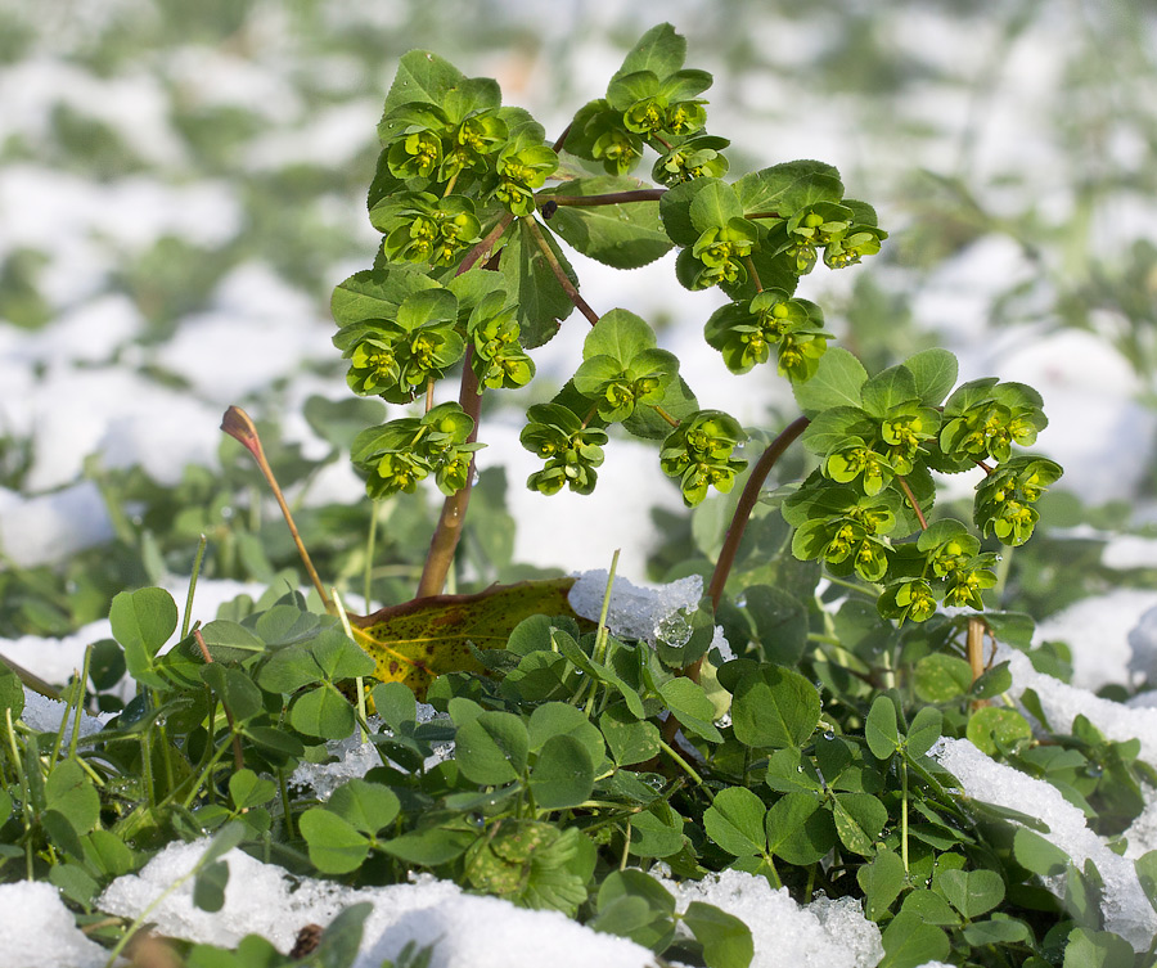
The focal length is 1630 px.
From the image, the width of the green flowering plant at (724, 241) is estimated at four inches.
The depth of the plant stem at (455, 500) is nine inches.
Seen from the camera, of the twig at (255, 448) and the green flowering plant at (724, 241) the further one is the twig.
